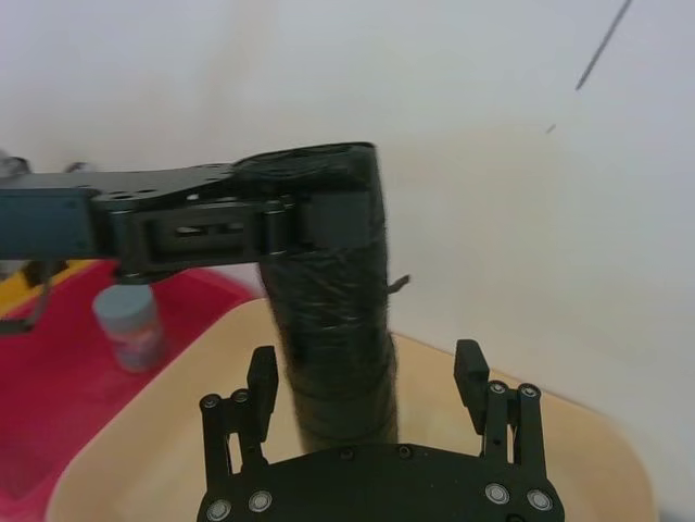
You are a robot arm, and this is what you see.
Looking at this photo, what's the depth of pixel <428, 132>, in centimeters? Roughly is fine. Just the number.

28

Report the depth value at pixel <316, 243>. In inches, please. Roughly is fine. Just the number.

5

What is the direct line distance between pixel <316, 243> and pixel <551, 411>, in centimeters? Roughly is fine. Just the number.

29

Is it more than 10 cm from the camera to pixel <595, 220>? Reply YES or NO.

YES

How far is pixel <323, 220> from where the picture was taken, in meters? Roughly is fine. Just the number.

0.13

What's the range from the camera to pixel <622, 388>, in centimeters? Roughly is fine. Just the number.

30

